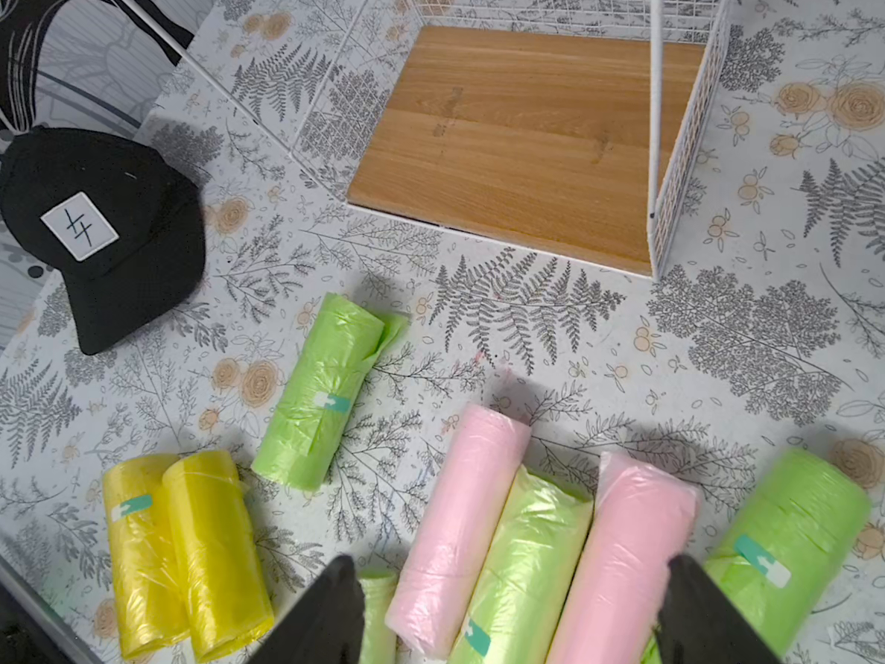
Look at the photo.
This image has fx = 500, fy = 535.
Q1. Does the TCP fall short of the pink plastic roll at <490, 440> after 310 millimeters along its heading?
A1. no

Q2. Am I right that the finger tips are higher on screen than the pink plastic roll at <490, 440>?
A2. No.

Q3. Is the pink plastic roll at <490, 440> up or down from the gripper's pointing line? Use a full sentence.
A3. In the gripper's own frame, the vertical direction toward the pink plastic roll at <490, 440> is down.

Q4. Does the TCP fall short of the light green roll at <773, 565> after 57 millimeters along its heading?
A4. yes

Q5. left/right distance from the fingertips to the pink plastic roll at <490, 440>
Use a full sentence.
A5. The left/right displacement of the pink plastic roll at <490, 440> relative to the tool tip is 1.5 centimeters left.

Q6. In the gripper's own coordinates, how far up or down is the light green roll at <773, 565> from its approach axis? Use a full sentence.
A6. For the arm to point straight at the light green roll at <773, 565>, its up/down shift in gripper coordinates is 14.5 centimeters down.

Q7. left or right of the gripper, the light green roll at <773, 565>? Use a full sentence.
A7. The side of the gripper that the light green roll at <773, 565> is on is the right.

